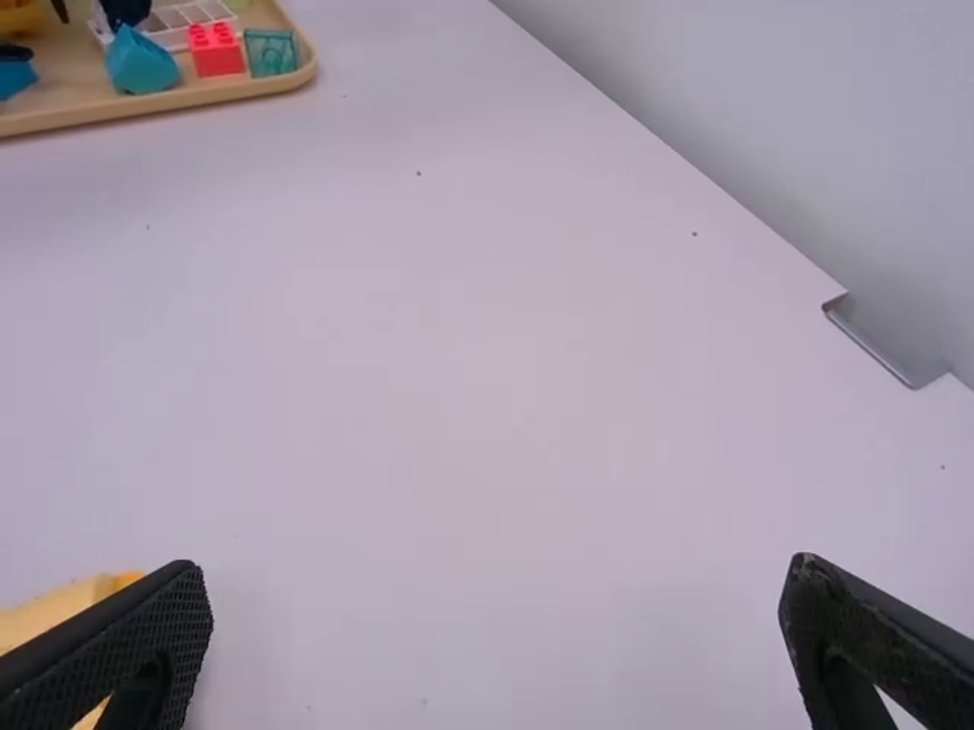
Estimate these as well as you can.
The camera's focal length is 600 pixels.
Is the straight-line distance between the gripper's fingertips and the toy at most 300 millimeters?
No
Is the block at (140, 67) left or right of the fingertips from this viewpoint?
Left
